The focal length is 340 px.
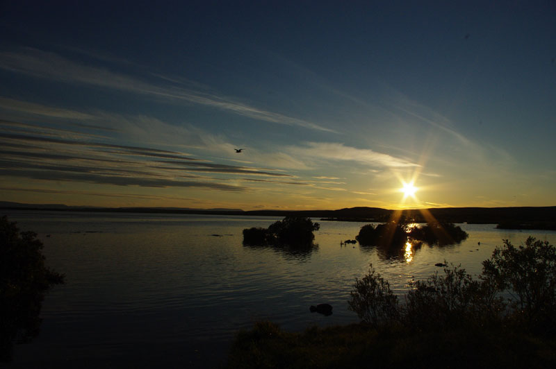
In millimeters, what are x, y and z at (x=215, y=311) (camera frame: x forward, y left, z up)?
(29141, 5292, -10790)

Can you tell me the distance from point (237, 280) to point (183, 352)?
22.5m

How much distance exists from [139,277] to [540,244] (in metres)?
40.3

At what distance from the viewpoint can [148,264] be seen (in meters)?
52.7

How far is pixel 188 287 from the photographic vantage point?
1496 inches

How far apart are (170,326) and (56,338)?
7.16m

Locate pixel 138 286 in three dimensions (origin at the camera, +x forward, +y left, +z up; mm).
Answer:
(37656, 15319, -11270)

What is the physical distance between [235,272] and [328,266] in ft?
51.7

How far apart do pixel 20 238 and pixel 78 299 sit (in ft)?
25.1

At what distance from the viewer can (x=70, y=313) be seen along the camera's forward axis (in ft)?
91.2

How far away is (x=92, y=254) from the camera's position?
2404 inches

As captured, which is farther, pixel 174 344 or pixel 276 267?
pixel 276 267

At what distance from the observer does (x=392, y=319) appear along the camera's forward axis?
69.7ft

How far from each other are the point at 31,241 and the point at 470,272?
178ft

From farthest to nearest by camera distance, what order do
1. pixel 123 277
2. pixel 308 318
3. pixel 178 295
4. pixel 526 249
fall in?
pixel 123 277 → pixel 178 295 → pixel 308 318 → pixel 526 249

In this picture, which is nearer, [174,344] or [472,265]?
[174,344]

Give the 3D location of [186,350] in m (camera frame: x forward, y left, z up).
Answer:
(20.56, 5.49, -9.99)

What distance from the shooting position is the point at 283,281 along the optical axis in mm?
42688

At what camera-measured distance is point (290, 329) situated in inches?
958

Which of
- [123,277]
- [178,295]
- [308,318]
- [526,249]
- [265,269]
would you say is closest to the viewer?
[526,249]

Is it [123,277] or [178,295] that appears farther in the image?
[123,277]

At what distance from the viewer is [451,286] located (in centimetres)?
2034

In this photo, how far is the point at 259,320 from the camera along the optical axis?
25125 millimetres
